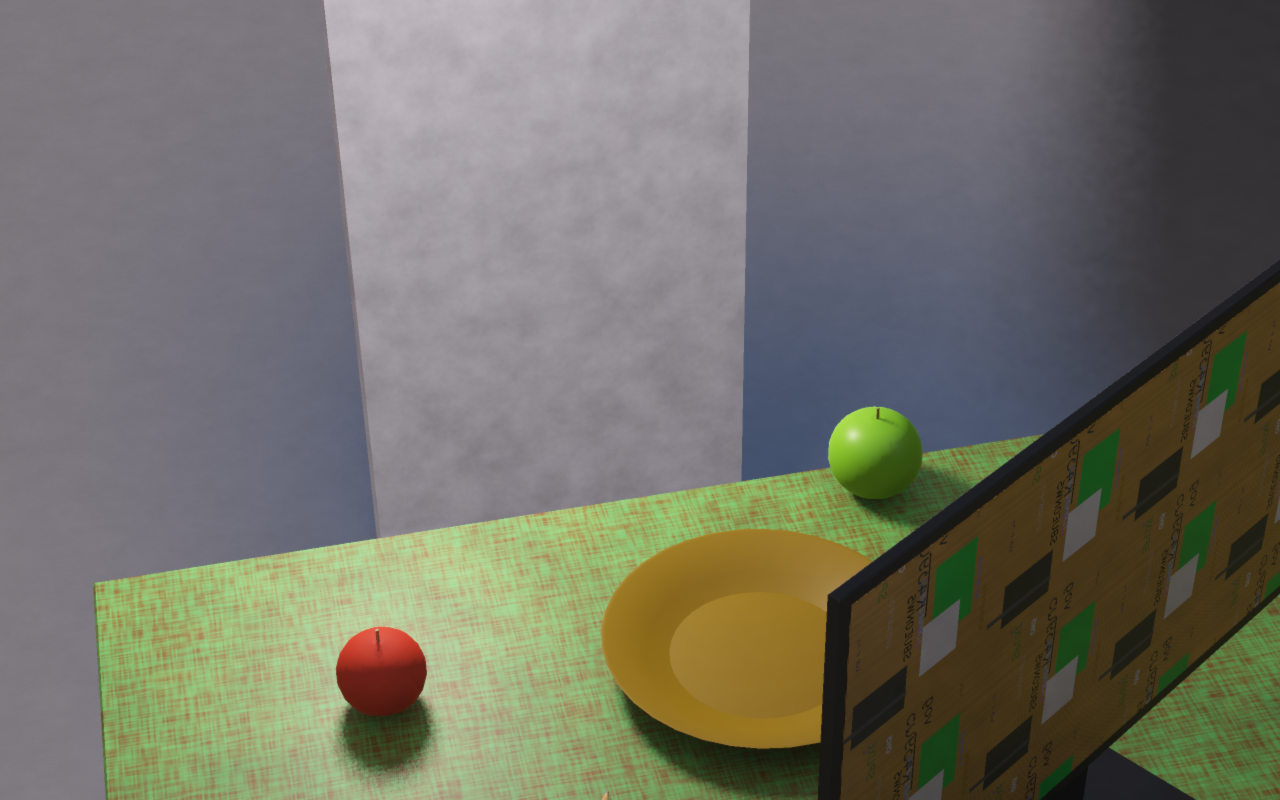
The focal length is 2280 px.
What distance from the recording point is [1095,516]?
1317mm

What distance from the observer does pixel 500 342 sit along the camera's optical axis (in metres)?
2.85

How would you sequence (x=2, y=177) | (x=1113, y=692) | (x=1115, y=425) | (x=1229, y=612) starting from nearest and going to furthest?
(x=1115, y=425)
(x=1113, y=692)
(x=1229, y=612)
(x=2, y=177)

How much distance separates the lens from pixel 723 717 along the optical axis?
163.7 cm

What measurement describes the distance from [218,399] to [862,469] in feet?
6.28

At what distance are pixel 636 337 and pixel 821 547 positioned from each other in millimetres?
1158

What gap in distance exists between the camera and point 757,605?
173.6 centimetres

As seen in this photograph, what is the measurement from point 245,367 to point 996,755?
2399 millimetres

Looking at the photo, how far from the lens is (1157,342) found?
11.859 ft

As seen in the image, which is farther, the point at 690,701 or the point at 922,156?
the point at 922,156

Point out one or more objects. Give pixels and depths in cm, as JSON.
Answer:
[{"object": "plate", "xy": [729, 635], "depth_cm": 171.0}]

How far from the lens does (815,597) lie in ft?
5.71

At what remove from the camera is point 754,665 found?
1.68 m

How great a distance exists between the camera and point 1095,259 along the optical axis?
3.81 meters

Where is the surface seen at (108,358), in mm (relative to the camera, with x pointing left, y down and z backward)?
(842, -66, -3616)

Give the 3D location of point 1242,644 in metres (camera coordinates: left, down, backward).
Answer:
(-0.449, 0.182, -1.701)

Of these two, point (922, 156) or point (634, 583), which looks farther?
point (922, 156)

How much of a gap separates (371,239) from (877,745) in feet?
5.24
